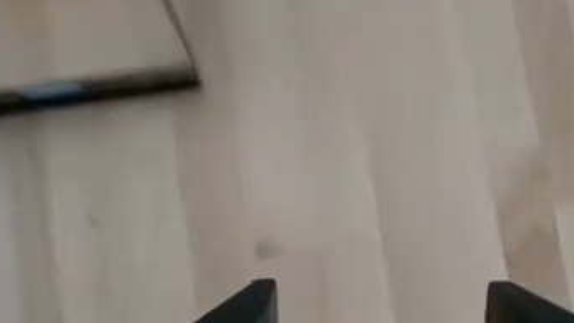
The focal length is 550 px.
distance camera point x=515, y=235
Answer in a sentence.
Measured from the camera, point x=515, y=235 is 412 millimeters away.

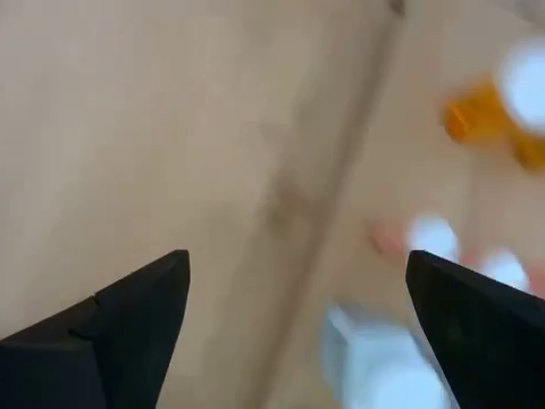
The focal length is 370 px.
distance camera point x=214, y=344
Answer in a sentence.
Measured from the camera, point x=214, y=344 is 286 millimeters away.

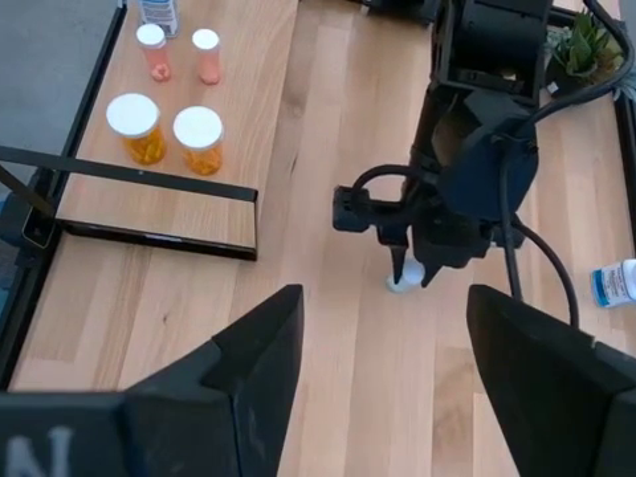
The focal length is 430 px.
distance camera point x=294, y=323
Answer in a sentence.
Measured from the camera, point x=294, y=323 is 94 millimeters away.

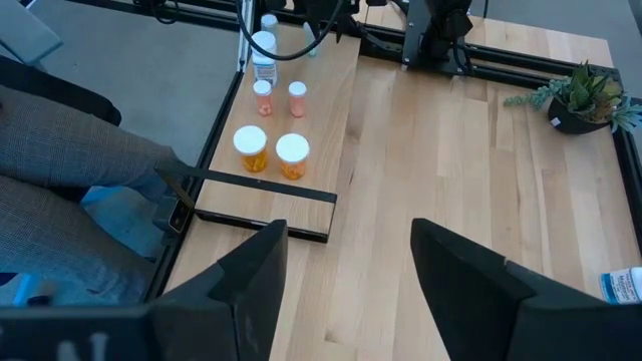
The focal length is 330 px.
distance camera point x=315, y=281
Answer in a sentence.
Measured from the camera, point x=315, y=281 is 478 millimeters away.

